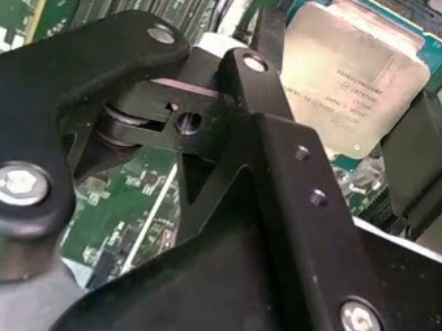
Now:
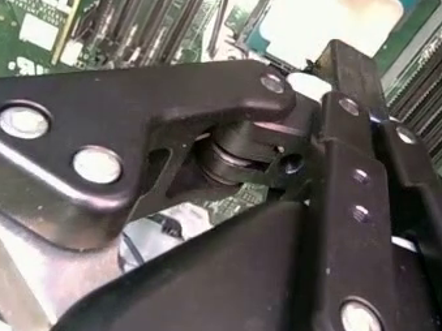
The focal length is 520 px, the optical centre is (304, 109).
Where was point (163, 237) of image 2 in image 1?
hidden
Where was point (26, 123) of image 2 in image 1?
on the gripper
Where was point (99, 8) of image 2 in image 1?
hidden
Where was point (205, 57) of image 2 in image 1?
hidden
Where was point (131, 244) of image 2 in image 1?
hidden
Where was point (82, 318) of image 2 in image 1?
on the gripper
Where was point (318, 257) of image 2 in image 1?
on the gripper
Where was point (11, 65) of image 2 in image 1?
out of view
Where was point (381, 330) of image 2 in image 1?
on the gripper
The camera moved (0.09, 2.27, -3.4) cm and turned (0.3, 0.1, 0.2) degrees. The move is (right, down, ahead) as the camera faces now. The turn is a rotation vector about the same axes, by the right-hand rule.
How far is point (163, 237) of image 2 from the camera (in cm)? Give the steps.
Same point in image 1: hidden, so can't triangulate
Depth ≈ 27.8 cm
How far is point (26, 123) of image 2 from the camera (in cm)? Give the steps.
Same point in image 1: it moves with the camera, so can't triangulate
Depth ≈ 6.9 cm
